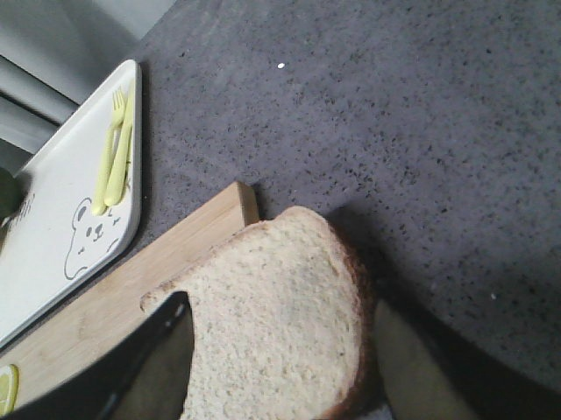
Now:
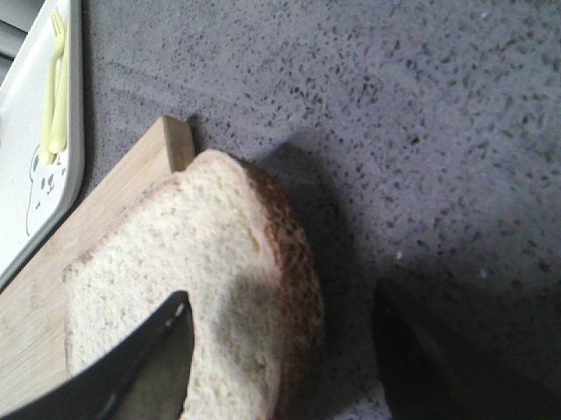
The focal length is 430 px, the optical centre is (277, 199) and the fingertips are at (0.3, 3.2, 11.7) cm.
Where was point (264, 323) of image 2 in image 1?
[344, 324]
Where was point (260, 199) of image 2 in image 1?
[339, 240]
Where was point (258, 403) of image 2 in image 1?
[339, 379]
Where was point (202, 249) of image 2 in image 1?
[289, 275]
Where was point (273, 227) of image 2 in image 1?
[349, 259]
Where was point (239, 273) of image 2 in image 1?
[322, 291]
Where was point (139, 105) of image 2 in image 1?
[202, 172]
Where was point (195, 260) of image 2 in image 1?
[281, 283]
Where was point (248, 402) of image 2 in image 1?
[331, 380]
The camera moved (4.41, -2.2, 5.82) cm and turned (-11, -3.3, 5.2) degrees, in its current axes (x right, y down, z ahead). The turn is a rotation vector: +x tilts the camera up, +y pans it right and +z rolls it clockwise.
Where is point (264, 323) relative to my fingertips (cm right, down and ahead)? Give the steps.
In image 1: (344, 324)
Lens distortion: small
Without the rotation = (344, 324) rotated by (11, 3.3, -5.2) degrees = (374, 232)
Disparity in x = 374 - 264 = 110 px
Pixels from centre = 374 - 277 = 97 px
Depth = (focal length × move right - pixels from centre × move ahead) / disparity = (430 × 4.41 - 97 × 5.82) / 110 = (1896.3 - 564.54) / 110 = 1331.76 / 110 = 12.1 cm
Right of the camera = (x - centre x) × depth / focal length = (264 - 277) × 12.1 / 430 = -0.4 cm
Down from the camera = (y - centre y) × depth / focal length = (323 - 199) × 12.1 / 430 = 3.5 cm
Offset = (right, down, depth) - fingertips = (-0.4, 3.5, 12.1) - (0.3, 3.2, 11.7) = (-0.7, 0.3, 0.4) cm
If I closed now, would that point be between the fingertips? yes
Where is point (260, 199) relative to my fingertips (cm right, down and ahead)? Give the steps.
In image 1: (339, 240)
Lens distortion: small
Without the rotation = (339, 240) rotated by (11, 3.3, -5.2) degrees = (364, 150)
Disparity in x = 364 - 260 = 104 px
Pixels from centre = 364 - 277 = 87 px
Depth = (focal length × move right - pixels from centre × move ahead) / disparity = (430 × 4.41 - 87 × 5.82) / 104 = (1896.3 - 506.34) / 104 = 1389.96 / 104 = 13.4 cm
Right of the camera = (x - centre x) × depth / focal length = (260 - 277) × 13.4 / 430 = -0.5 cm
Down from the camera = (y - centre y) × depth / focal length = (199 - 199) × 13.4 / 430 = 0.0 cm
Offset = (right, down, depth) - fingertips = (-0.5, 0.0, 13.4) - (0.3, 3.2, 11.7) = (-0.8, -3.2, 1.7) cm
If I closed now, would that point be between the fingertips? no
